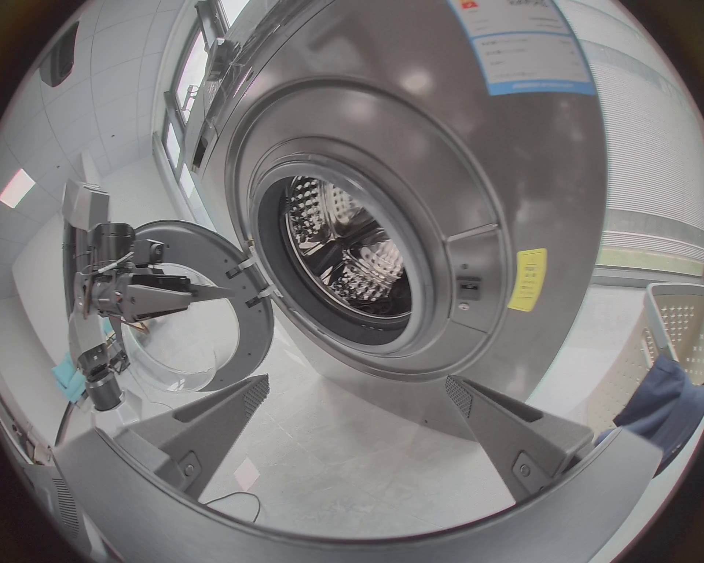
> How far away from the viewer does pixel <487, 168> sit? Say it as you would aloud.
Eighty-nine millimetres.
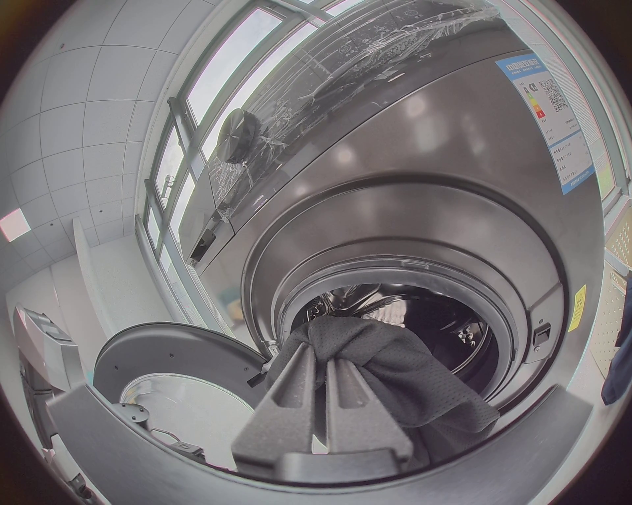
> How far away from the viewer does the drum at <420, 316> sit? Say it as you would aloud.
Four hundred twenty-seven millimetres.
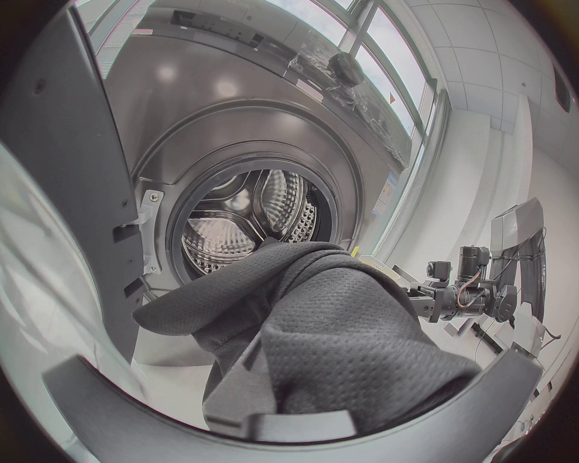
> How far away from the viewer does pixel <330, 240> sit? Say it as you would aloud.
Three hundred forty-two millimetres.
